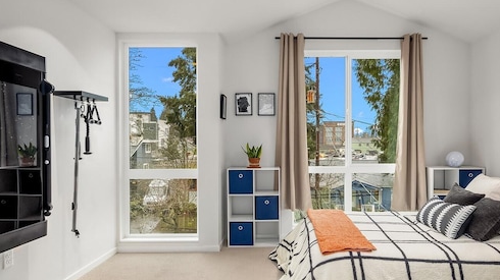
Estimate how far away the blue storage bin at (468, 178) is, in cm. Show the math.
Opposite edges: (458, 172), (482, 172)
Real span ~ 27.0 cm
Span in the image = 482 - 458 = 24 px
Focal length ~ 360 px
Distance from the camera = focal length * real span / span in the image = 360 * 27.0 / 24 = 405.0 cm
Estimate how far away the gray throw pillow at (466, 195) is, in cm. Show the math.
Opposite edges: (450, 188), (480, 200)
Real span ~ 27.3 cm
Span in the image = sqrt((480 - 450)**2 + (200 - 188)**2) = 32 px
Distance from the camera = focal length * real span / span in the image = 360 * 27.3 / 32 = 307.1 cm
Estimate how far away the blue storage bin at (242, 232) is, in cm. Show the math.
Opposite edges: (228, 233), (253, 233)
Real span ~ 28.1 cm
Span in the image = 253 - 228 = 25 px
Distance from the camera = focal length * real span / span in the image = 360 * 28.1 / 25 = 404.6 cm
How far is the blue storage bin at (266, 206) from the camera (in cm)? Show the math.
Opposite edges: (266, 195), (266, 220)
Real span ~ 28.1 cm
Span in the image = 220 - 195 = 25 px
Distance from the camera = focal length * real span / span in the image = 360 * 28.1 / 25 = 404.6 cm
